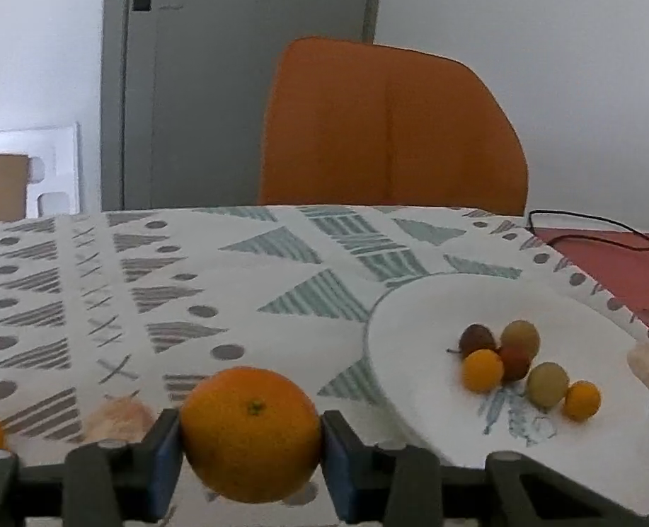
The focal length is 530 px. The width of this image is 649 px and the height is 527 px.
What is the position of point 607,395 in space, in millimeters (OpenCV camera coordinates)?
(181, 79, 290)

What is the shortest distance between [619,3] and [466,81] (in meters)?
0.418

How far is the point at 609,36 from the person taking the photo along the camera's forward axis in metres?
0.884

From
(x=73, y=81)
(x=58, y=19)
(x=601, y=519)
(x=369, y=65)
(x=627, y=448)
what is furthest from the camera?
(x=73, y=81)

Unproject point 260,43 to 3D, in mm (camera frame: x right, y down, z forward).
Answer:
(-186, -693, 1547)

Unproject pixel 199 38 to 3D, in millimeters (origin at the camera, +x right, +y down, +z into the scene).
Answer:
(-360, -686, 1461)

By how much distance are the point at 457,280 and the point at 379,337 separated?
9.7 cm

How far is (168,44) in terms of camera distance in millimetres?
1432

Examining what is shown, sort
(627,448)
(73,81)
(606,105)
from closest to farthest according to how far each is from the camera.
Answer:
1. (627,448)
2. (606,105)
3. (73,81)

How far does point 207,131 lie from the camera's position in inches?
63.19

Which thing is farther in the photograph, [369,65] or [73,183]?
[73,183]

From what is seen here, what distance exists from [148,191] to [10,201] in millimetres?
444

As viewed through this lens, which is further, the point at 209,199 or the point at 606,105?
the point at 209,199

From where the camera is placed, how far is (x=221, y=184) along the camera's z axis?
1.701m

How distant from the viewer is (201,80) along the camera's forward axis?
1.525m

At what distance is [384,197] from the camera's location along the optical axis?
2.674 feet

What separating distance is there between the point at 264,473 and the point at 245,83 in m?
1.606

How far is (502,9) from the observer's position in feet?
3.764

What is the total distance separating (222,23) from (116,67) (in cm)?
34.7

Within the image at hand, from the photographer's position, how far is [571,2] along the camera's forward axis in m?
0.952

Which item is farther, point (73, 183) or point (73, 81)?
point (73, 183)

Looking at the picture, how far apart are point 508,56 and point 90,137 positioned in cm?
120.0

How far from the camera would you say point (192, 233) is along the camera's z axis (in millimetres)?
420
